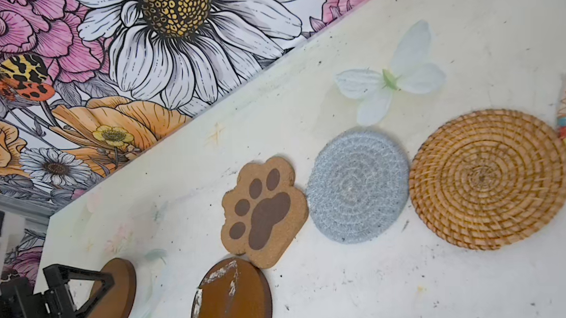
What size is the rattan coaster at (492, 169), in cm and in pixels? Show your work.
Actual size ≈ 10.3 cm
Opposite edges: (463, 115), (516, 241)
Apparent size = √((516 − 463)² + (241 − 115)²) = 137 px
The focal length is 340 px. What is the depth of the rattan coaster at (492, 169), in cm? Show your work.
Depth = focal length × actual size ÷ apparent size = 340 × 10.3 ÷ 137 = 25.6 cm
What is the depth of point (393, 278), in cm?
28.4
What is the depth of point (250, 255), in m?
0.377
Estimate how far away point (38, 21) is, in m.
0.413
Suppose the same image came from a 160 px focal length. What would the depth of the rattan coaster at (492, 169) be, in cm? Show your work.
Depth = focal length × actual size ÷ apparent size = 160 × 10.3 ÷ 137 = 12.0 cm
